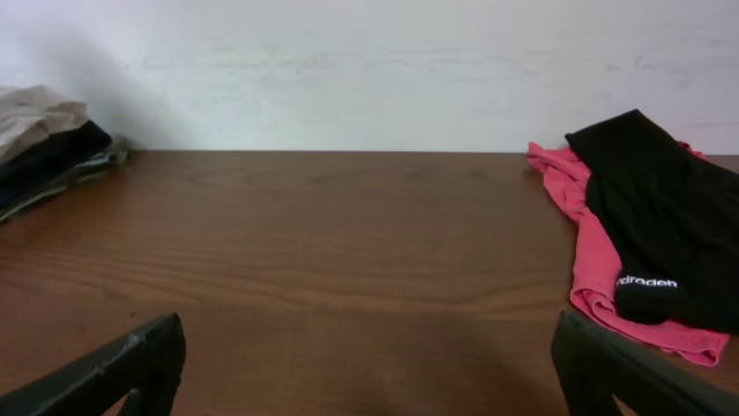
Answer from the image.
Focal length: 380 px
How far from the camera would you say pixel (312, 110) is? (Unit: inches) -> 23.4 inches.
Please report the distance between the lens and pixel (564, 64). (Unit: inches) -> 20.7 inches.
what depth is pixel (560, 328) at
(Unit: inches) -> 3.7 inches.
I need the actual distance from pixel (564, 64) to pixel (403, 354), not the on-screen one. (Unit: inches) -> 18.4 inches.
